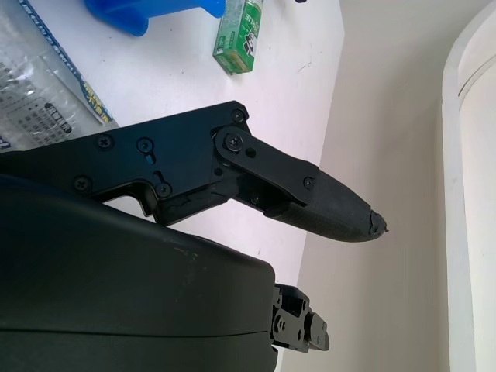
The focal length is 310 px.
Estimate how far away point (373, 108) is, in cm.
72.7
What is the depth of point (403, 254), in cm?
59.4
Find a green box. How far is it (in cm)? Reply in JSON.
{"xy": [240, 22], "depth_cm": 28.6}
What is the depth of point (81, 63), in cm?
17.5
